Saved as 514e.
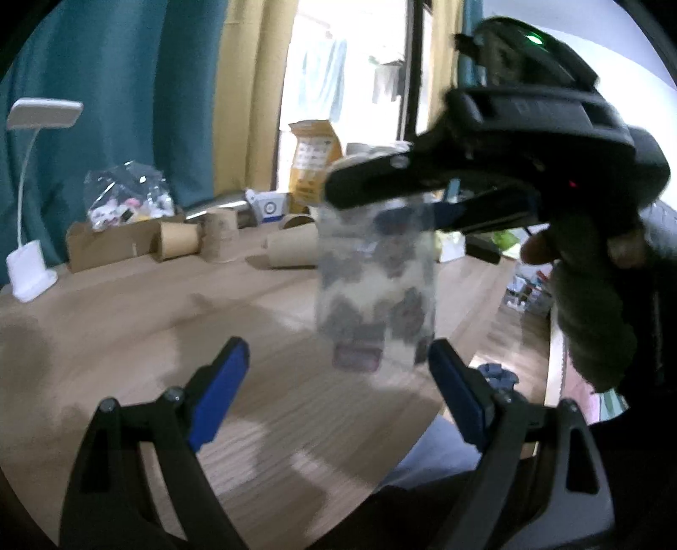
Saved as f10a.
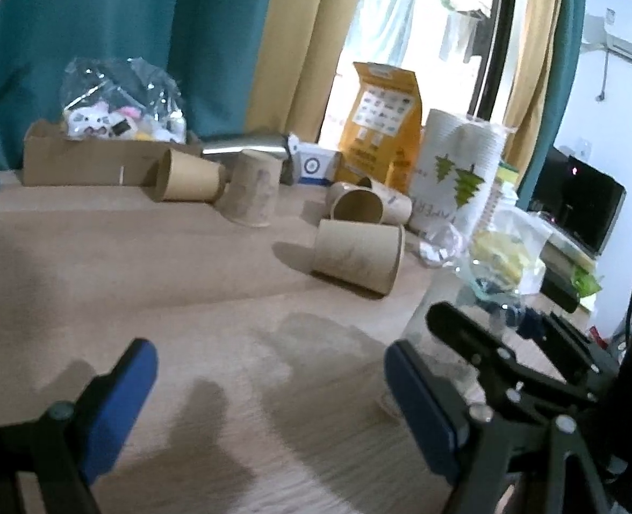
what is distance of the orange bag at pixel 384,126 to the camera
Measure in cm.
55.2 centimeters
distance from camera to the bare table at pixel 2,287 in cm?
16.7 centimeters
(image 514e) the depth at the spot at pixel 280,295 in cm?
34.4 centimeters
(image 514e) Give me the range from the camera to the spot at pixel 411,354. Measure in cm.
11.1 centimeters
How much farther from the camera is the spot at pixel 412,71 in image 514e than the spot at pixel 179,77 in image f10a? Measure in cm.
60.1 centimeters
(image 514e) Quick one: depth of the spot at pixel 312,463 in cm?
14.6 centimeters
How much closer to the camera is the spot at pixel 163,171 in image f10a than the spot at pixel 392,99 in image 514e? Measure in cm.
142.0 centimeters
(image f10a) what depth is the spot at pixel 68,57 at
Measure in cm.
31.8 centimeters
